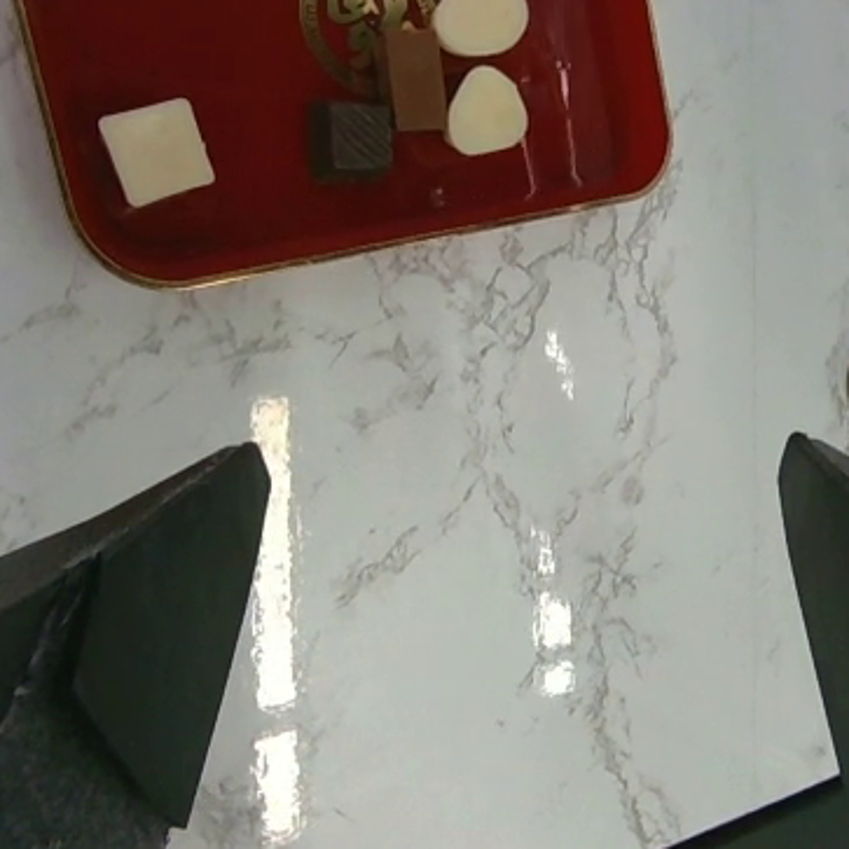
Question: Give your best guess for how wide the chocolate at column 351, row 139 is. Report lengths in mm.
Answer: Roughly 28 millimeters.

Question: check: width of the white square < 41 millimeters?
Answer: yes

